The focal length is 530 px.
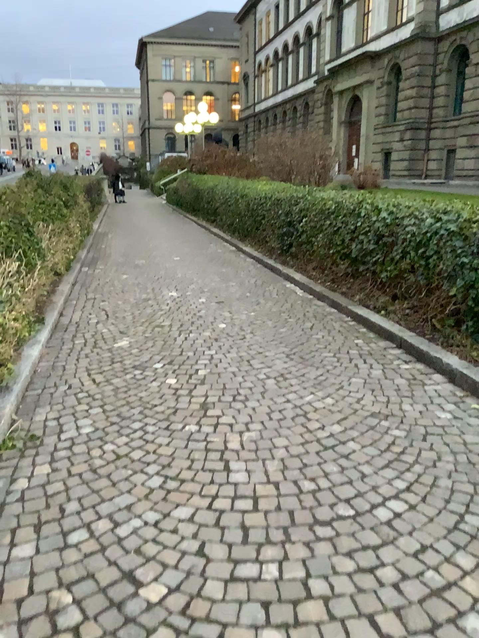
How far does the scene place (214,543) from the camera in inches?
84.6

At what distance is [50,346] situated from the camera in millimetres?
4691

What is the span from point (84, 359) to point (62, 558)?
240cm

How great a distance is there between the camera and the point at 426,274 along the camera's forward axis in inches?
188

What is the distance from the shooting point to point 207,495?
8.11 feet

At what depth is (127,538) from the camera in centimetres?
218

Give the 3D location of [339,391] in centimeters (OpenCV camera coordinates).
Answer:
(70, 55, 365)

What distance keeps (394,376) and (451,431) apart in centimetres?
86

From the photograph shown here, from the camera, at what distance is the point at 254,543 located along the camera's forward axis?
2.14 m

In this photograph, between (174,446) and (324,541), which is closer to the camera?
(324,541)

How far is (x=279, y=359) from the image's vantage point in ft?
14.1

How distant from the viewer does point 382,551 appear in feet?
6.85

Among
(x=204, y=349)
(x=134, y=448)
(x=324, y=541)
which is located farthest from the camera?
(x=204, y=349)

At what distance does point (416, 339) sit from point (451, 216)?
3.86ft

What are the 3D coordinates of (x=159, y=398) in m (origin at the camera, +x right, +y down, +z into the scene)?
(-0.53, 0.58, 3.54)

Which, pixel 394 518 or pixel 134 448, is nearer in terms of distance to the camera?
pixel 394 518

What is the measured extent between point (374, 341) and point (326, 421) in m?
1.67

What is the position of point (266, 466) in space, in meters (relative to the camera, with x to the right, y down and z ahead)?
(0.15, 0.80, 2.72)

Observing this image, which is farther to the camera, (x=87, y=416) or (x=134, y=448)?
(x=87, y=416)

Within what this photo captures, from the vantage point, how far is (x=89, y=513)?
7.69ft

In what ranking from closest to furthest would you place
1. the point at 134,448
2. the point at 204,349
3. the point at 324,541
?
1. the point at 324,541
2. the point at 134,448
3. the point at 204,349

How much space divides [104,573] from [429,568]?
1226 mm

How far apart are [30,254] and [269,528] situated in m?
3.75
